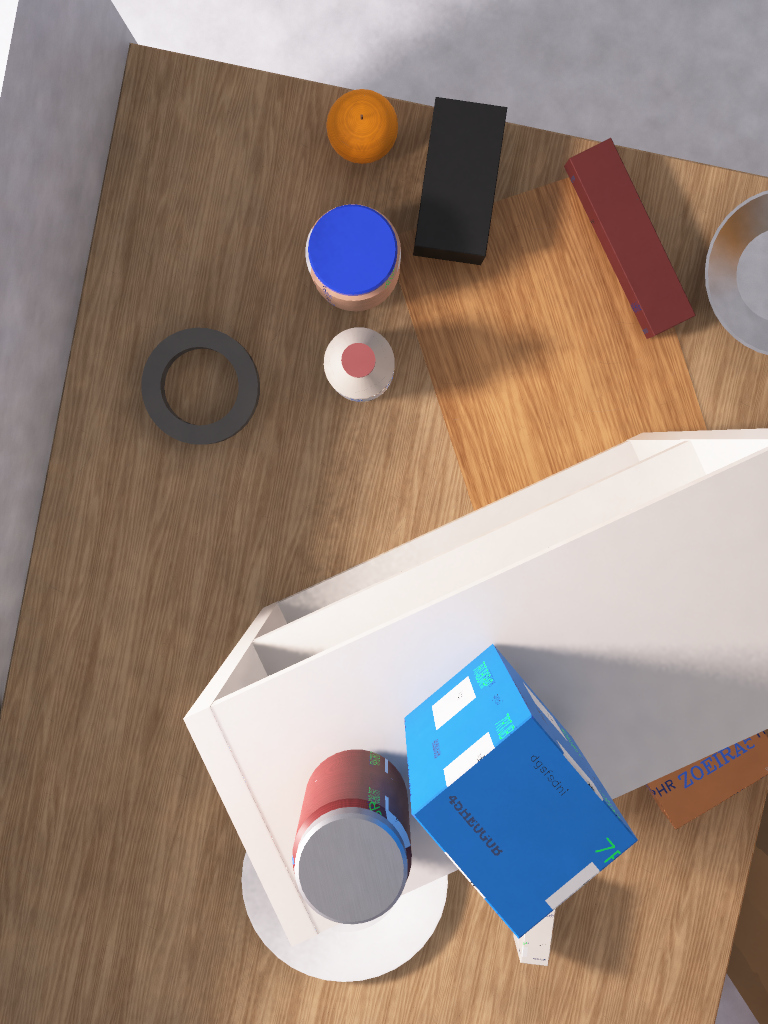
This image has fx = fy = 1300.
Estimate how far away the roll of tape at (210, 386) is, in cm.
126.7
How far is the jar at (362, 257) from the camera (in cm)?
116.2
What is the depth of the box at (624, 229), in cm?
123.4
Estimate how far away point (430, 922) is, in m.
1.30
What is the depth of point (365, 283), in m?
1.16
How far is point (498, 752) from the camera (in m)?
0.57
